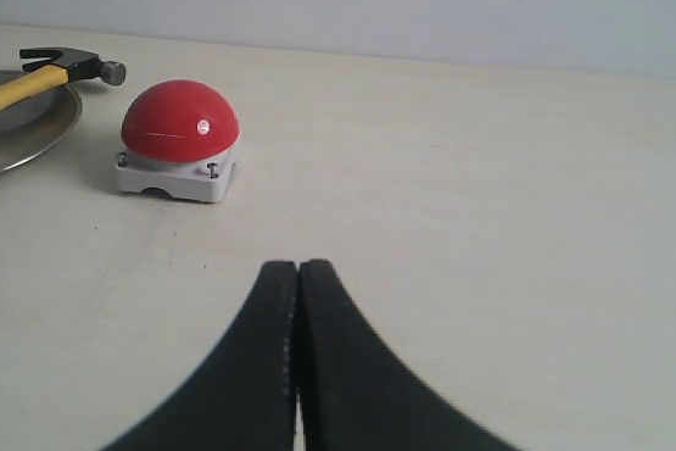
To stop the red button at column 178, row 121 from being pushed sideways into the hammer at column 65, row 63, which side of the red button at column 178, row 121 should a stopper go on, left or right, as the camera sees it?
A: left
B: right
A
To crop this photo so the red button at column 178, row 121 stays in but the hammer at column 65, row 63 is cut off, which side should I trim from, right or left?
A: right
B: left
B
